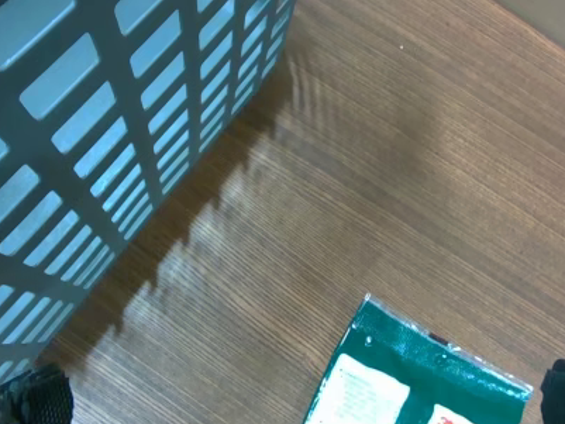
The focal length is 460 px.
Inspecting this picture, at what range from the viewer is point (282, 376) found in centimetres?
30.9

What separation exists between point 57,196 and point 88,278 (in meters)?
0.10

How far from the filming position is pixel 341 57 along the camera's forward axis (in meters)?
0.41

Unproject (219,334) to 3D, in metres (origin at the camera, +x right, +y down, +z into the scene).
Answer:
(-0.043, 0.085, 0.316)

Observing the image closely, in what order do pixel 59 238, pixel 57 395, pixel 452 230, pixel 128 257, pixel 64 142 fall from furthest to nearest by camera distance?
pixel 452 230
pixel 128 257
pixel 59 238
pixel 64 142
pixel 57 395

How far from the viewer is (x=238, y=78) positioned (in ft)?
0.92

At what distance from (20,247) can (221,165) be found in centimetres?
20.1

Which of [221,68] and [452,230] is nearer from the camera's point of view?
[221,68]

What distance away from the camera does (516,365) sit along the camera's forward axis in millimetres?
323

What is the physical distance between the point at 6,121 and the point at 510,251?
0.35 m

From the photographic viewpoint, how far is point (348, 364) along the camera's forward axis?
30.6cm

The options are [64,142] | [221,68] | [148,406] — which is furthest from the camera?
[148,406]

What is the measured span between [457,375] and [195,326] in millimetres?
186

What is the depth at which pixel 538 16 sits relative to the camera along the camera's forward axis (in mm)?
427

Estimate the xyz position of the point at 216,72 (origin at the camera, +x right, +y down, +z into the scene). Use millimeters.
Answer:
(-34, -73, 244)

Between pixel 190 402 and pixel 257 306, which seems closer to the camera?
pixel 190 402

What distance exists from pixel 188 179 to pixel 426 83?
0.22m

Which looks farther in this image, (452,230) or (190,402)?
(452,230)

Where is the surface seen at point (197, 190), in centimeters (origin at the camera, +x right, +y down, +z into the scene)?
(-6.3, -1.6, 35.1)

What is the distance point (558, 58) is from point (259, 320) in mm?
375

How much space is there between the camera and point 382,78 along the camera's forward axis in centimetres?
40.1

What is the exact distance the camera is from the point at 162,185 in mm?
280

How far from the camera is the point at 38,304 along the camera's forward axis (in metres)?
0.22
